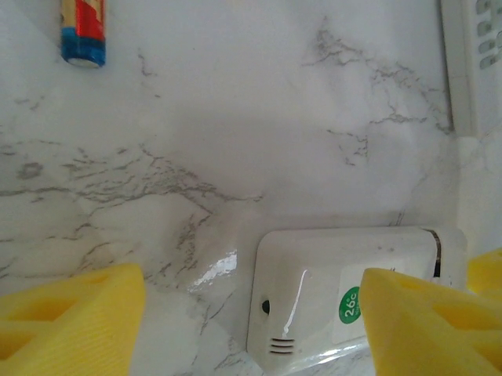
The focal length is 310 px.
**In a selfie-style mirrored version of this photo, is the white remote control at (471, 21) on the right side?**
no

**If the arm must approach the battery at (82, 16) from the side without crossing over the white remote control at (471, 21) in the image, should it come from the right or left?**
left

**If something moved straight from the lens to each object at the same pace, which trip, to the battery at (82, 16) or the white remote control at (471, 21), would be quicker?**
the battery

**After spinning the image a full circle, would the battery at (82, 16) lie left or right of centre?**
left

